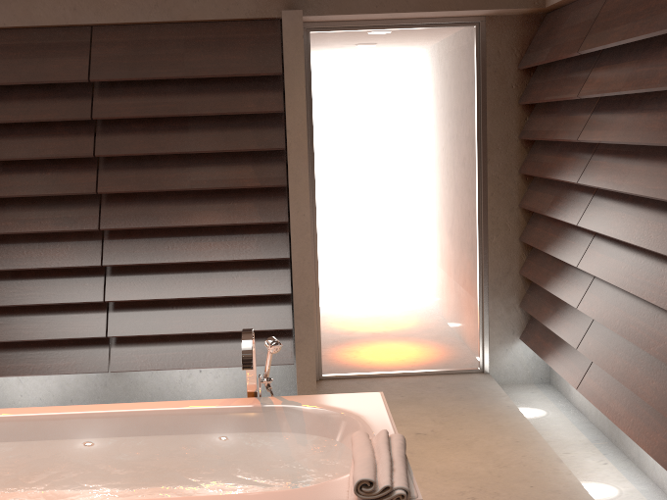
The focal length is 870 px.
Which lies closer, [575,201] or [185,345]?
[575,201]

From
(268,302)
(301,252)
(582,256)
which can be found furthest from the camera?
(268,302)

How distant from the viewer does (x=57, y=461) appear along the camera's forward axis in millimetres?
2741

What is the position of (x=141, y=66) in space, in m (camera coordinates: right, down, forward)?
(-0.98, -0.93, 4.38)

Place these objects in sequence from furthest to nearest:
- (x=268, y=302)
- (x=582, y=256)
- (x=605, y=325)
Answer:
(x=268, y=302) > (x=582, y=256) > (x=605, y=325)

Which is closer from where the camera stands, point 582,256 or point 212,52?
point 582,256

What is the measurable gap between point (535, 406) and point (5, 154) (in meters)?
3.05

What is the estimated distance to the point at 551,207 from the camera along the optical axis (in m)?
4.35

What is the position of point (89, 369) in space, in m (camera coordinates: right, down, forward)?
(-1.29, 0.63, 4.55)

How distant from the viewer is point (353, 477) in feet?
7.33

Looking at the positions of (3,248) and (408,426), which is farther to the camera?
(3,248)

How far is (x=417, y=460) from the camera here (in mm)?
3763

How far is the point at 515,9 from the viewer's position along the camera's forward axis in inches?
177

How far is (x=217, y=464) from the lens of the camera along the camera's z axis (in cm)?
268

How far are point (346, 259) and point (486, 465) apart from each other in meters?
1.59

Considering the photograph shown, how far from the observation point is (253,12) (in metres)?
4.42

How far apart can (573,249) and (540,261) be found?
630mm

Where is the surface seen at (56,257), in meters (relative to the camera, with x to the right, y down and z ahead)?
(-1.44, 0.04, 4.48)

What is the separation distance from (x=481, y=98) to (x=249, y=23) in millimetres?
1333

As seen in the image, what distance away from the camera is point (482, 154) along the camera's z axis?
4.84 metres

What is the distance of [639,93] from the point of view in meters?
3.43

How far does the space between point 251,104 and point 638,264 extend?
2.06 metres

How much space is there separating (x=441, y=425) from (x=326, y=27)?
2186 mm
